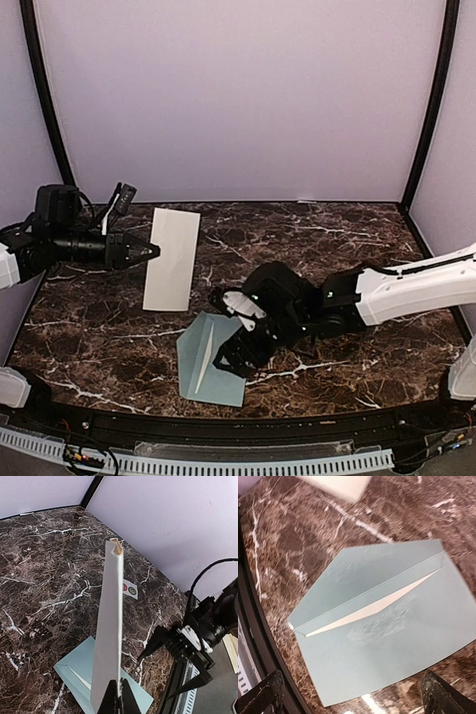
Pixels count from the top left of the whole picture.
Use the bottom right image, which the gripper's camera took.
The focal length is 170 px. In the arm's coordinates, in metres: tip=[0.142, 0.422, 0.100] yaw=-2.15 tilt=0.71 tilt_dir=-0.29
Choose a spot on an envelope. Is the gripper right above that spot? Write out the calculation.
Envelope: pixel (396, 644)
Going straight down, the gripper lands at: (372, 660)
Gap right in the picture: about 0.026 m
Gap up in the picture: about 0.016 m
Picture right, in the arm's axes = (cos(yaw), sin(yaw)) = (cos(-2.15), sin(-2.15)) = (-0.547, -0.837)
Picture up, in the arm's axes = (-sin(yaw), cos(yaw)) = (0.837, -0.547)
Move = gap right * picture right + gap up * picture up = 0.026 * (-0.547, -0.837) + 0.016 * (0.837, -0.547) = (-0.001, -0.031) m
New position = tip + move = (0.142, 0.422) + (-0.001, -0.031) = (0.141, 0.391) m
Distance to move = sqrt((-0.001)^2 + (-0.031)^2) = 0.031 m
Lined up (within 0.02 m)? 0.031 >= 0.02, so no
